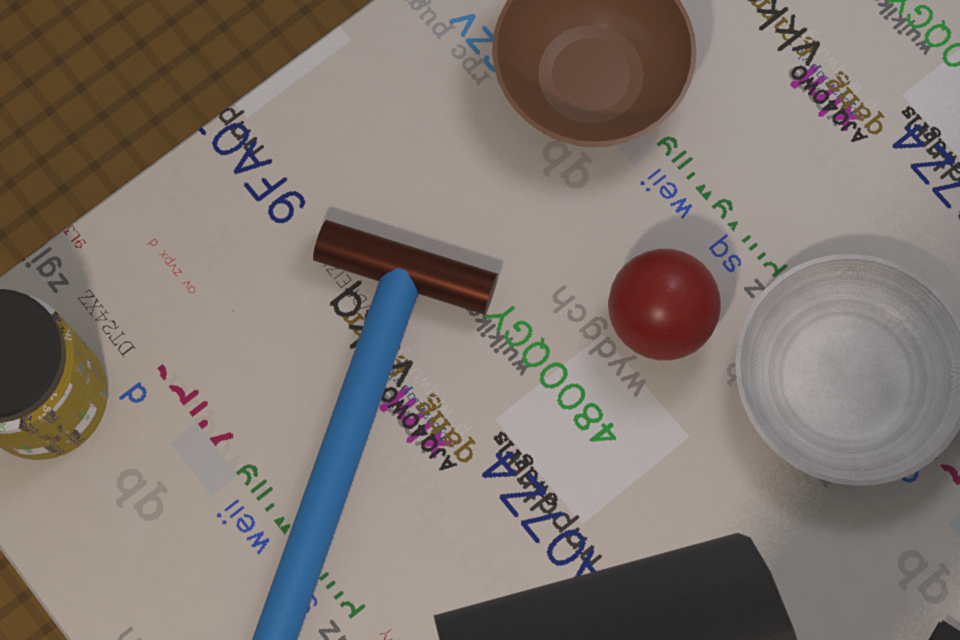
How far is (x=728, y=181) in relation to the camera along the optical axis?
114.9 centimetres

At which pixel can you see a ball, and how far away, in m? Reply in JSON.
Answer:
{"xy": [664, 304], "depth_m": 1.062}

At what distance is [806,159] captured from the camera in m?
1.153

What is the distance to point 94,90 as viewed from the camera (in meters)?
1.928

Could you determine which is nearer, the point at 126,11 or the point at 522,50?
the point at 522,50

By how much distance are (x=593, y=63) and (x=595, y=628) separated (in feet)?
2.441

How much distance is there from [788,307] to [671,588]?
666 mm

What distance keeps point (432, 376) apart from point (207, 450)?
14.2cm

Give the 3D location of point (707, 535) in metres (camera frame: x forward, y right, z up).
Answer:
(1.095, 0.135, -0.128)

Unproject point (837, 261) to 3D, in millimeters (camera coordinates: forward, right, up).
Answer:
(1107, 214, 35)

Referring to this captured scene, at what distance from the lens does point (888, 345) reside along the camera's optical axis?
111.9cm

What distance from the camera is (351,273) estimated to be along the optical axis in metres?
1.136

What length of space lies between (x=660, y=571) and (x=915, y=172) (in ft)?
2.385

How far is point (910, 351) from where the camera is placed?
1.116 metres

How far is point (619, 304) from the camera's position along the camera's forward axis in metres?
1.077

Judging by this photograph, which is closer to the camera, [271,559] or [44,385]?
[44,385]

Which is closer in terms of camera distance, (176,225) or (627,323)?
(627,323)

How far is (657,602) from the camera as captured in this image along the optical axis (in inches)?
18.28
